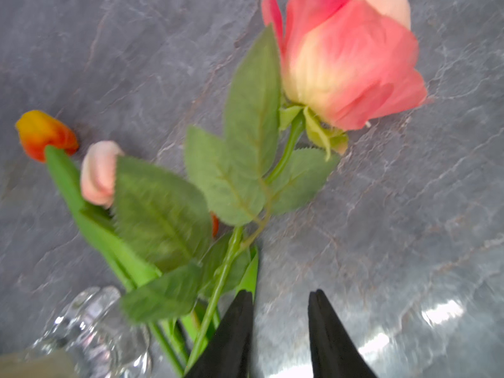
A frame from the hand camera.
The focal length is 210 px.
fingertips to the orange tulip at pixel (43, 131) under 0.3 m?
A. Yes B. No
-> A.
how much further does the gripper need to advance to be level with the pink tulip at pixel (97, 176)
A. 0.07 m B. 0.03 m C. 0.13 m
-> A.
lateral delta fingertips to the pink tulip at pixel (97, 176)
A. left 0.12 m B. right 0.12 m
-> A.
Give the up/down error between the gripper's forward axis and the pink tulip at pixel (97, 176), measured in the wrist camera view.
A. up 0.03 m B. down 0.03 m
-> A.
